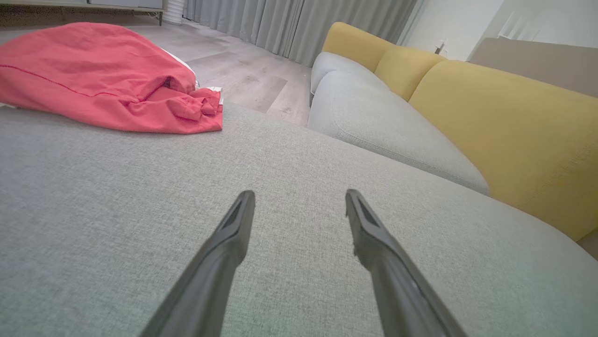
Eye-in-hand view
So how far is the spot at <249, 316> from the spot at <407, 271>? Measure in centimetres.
approx 12 cm
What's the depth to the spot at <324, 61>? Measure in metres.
1.94 m.
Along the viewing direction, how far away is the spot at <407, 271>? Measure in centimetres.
6 cm.
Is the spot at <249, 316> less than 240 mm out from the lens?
yes
